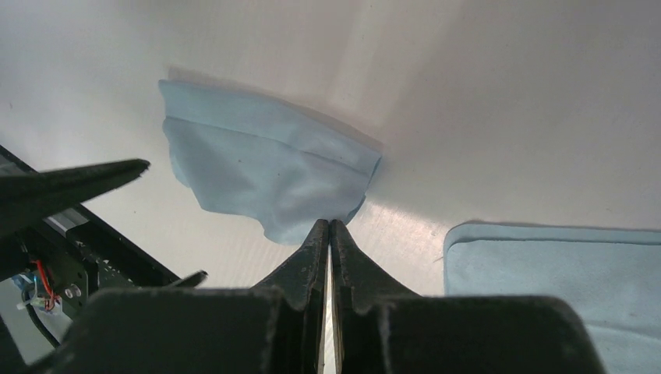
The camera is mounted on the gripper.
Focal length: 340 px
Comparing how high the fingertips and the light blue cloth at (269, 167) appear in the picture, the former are lower.
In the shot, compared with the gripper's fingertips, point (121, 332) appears lower.
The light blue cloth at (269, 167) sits 5.5 centimeters from the gripper's fingertips.
